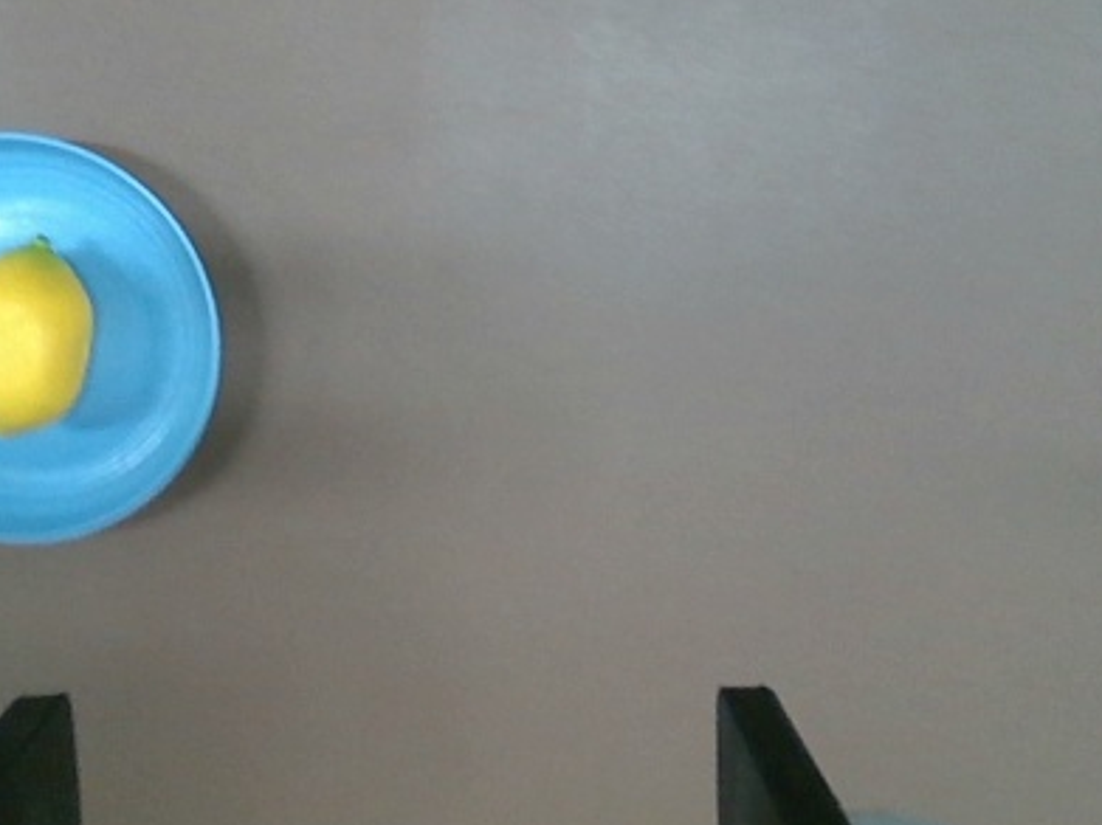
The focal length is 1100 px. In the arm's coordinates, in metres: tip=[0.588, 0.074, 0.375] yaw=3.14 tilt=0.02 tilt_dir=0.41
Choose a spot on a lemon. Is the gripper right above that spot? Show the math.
Lemon: at (23, 316)
Where the gripper would land: (454, 333)
Offset right in the image: about -0.193 m
Offset up in the image: about 0.019 m
Image right, in the arm's axes = (cos(yaw), sin(yaw)) = (cos(3.14), sin(3.14)) = (-1.000, 0.002)
Image up, in the arm's axes = (-sin(yaw), cos(yaw)) = (-0.002, -1.000)
Move = offset right * image right + offset up * image up = -0.193 * (-1.000, 0.002) + 0.019 * (-0.002, -1.000) = (0.193, -0.019) m
New position = tip + move = (0.588, 0.074) + (0.193, -0.019) = (0.781, 0.055) m
Distance to move = sqrt(0.193^2 + (-0.019)^2) = 0.194 m
Lined up (within 0.02 m)? 0.194 >= 0.02, so no
